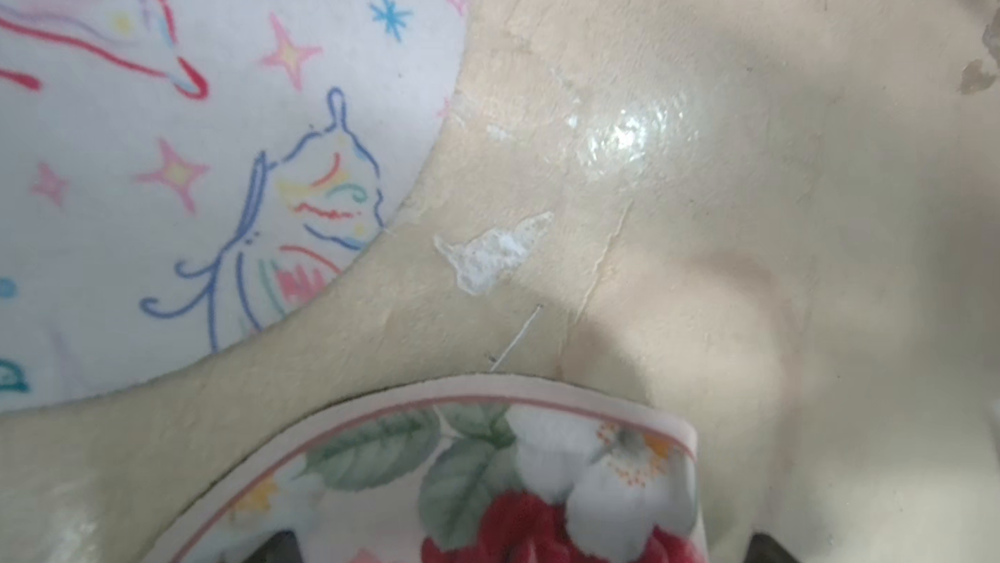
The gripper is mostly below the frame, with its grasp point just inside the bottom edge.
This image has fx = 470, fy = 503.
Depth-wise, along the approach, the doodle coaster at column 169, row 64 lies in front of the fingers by 0.028 m.
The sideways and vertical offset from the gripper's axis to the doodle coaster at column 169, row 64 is 0.064 m left and 0.084 m up.
